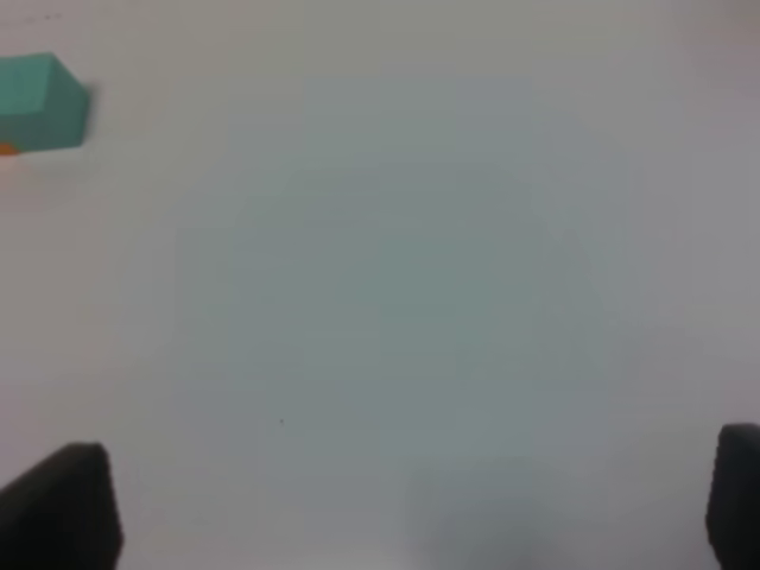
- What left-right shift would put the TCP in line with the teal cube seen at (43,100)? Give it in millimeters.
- 200 millimeters left
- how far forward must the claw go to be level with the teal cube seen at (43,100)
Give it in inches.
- 13.3 inches
